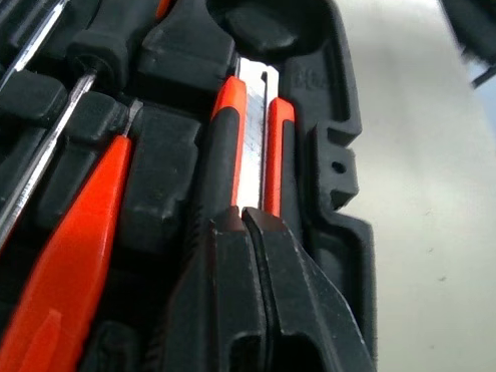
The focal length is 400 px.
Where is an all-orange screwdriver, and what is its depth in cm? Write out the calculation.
Position in the image: (70, 310)
Opposite edges: (36, 265), (101, 293)
Apparent span = √((101 − 36)² + (293 − 265)²) = 71 px
Actual span ≈ 1.7 cm
Distance = focal length × actual span / apparent span = 400 × 1.7 / 71 = 9.6 cm
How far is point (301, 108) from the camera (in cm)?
14.5
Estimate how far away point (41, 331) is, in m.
0.086
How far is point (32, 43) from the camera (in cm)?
13.9
